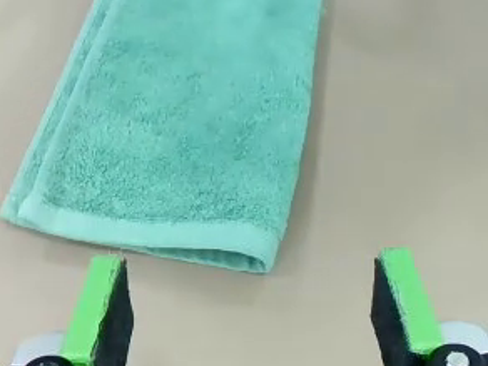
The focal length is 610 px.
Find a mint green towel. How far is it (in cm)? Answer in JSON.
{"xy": [166, 149], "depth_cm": 39.3}
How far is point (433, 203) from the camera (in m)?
0.369
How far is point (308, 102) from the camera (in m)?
0.410
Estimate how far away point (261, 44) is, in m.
0.441
